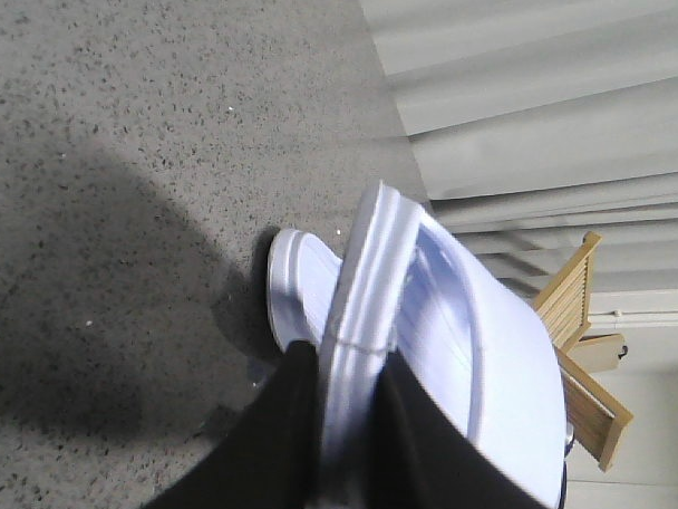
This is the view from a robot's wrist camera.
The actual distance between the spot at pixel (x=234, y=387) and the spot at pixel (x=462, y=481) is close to 25.3 centimetres.
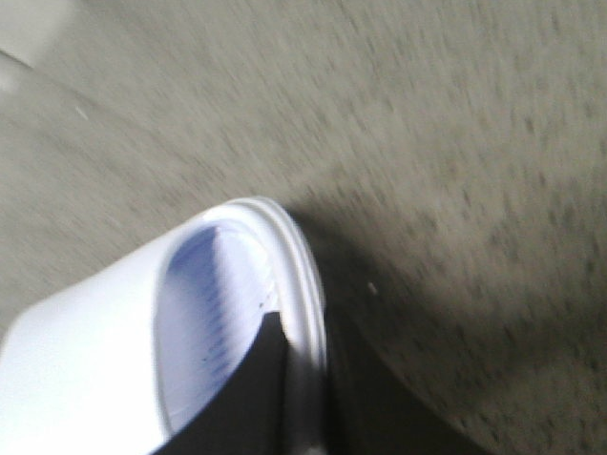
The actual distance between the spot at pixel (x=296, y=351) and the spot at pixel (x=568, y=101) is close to 12.2 centimetres.
